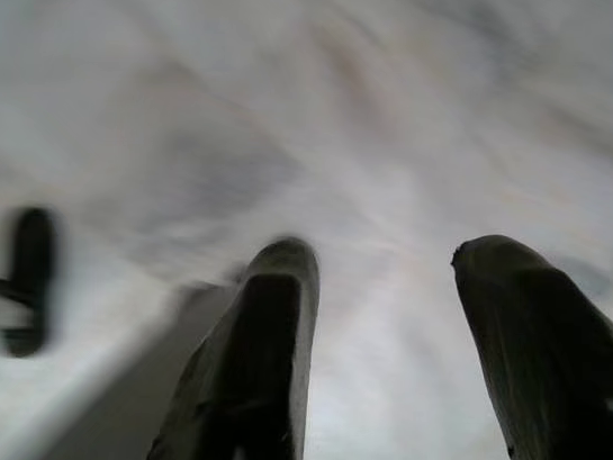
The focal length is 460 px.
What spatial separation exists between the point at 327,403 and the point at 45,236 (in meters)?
0.458

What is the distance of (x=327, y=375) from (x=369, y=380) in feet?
0.196

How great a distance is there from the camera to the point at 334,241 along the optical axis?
63.9cm

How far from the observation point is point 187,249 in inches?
25.27

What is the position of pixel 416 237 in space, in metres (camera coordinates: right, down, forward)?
(0.156, 0.013, 0.640)

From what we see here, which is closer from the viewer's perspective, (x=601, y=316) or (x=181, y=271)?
(x=601, y=316)

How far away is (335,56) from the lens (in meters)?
0.636

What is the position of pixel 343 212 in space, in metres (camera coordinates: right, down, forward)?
(0.052, -0.024, 0.637)

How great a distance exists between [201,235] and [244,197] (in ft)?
0.262

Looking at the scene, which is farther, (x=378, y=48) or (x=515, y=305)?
(x=378, y=48)

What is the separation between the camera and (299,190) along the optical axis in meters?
0.635

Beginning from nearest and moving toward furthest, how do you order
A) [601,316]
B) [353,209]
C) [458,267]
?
[601,316], [458,267], [353,209]

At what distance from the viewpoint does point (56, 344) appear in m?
0.644

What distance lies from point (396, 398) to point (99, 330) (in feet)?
1.402

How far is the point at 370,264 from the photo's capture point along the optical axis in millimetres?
640

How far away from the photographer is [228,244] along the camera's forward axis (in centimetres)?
64.0

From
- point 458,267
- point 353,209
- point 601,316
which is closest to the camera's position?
point 601,316

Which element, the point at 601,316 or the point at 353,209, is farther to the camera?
the point at 353,209

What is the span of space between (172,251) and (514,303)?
2.010 feet

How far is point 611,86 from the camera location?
2.659ft

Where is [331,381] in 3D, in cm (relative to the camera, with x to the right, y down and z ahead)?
(3.6, 21.6, 64.9)

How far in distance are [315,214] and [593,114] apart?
0.566m

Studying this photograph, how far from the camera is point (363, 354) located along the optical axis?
25.47 inches
